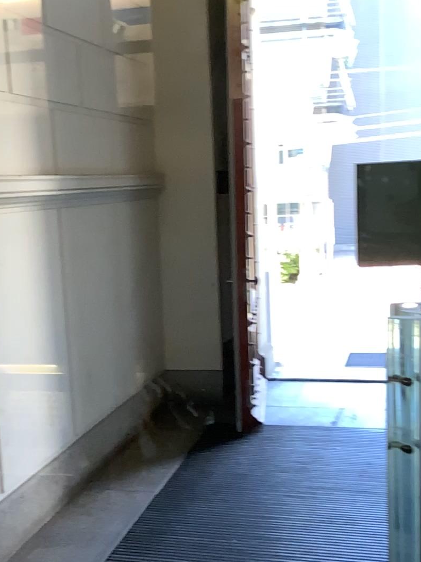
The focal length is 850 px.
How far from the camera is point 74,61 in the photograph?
4.86 m

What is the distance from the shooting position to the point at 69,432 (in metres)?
4.79

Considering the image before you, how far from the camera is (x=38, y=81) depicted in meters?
4.44

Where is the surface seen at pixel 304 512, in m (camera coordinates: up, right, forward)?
(-1.23, 0.50, 4.49)

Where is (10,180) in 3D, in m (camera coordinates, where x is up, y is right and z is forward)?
(0.50, -0.99, 4.19)

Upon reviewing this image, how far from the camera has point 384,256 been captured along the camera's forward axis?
11.0 ft

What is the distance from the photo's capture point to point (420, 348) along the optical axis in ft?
4.93

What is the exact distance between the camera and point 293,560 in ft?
12.9

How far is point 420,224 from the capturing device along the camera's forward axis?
3377mm

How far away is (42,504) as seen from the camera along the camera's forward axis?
4397 millimetres

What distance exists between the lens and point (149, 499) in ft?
15.5
